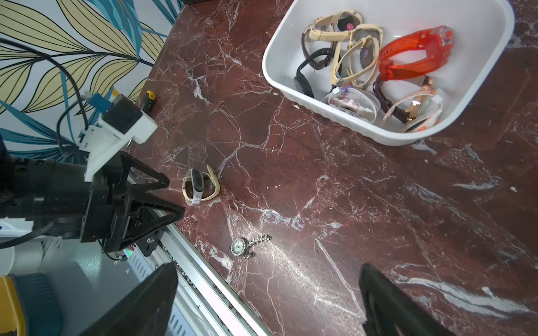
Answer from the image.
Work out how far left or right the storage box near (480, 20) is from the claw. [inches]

About 8.7 in right, I think.

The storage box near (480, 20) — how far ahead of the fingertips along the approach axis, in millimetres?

Roughly 175 mm.

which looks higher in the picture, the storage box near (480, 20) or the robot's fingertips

In the picture, the storage box near (480, 20) appears higher than the robot's fingertips.

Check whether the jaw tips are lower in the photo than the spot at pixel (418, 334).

No.

